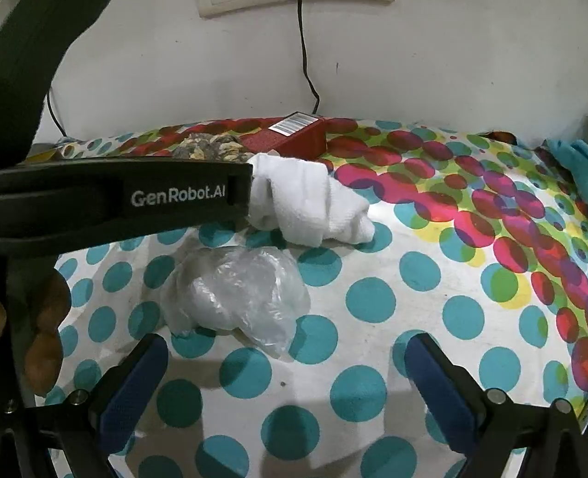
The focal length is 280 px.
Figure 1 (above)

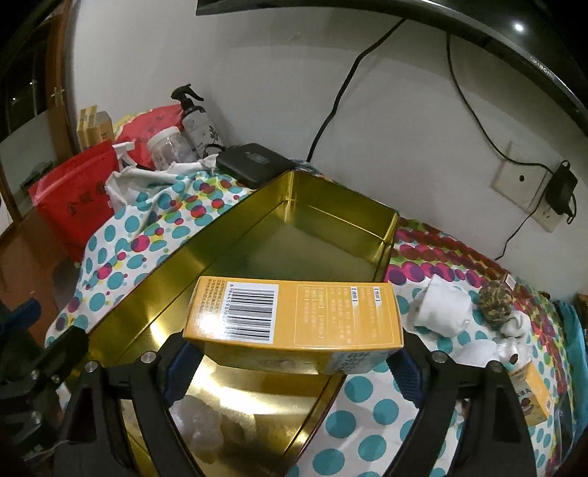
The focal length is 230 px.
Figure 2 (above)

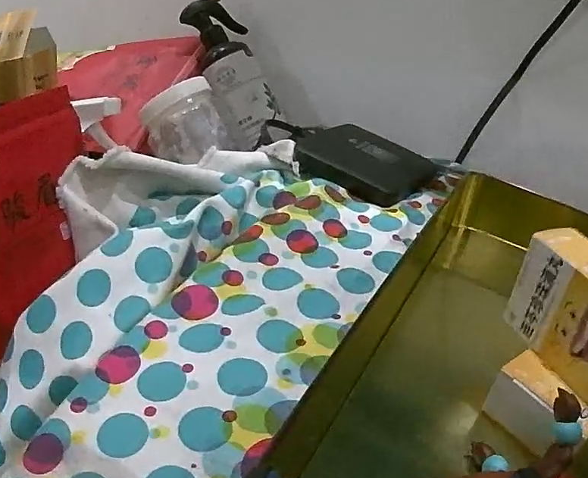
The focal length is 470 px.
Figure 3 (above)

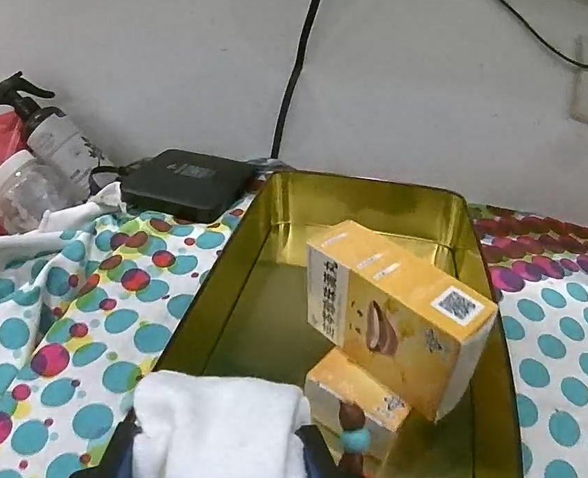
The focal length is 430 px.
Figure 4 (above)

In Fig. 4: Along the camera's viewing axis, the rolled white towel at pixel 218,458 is 3.6 inches out.
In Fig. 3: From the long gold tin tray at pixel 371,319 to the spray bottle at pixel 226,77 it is 13.5 inches.
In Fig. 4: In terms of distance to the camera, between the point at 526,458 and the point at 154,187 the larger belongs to the point at 154,187.
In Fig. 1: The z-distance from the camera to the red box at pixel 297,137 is 7.3 inches.
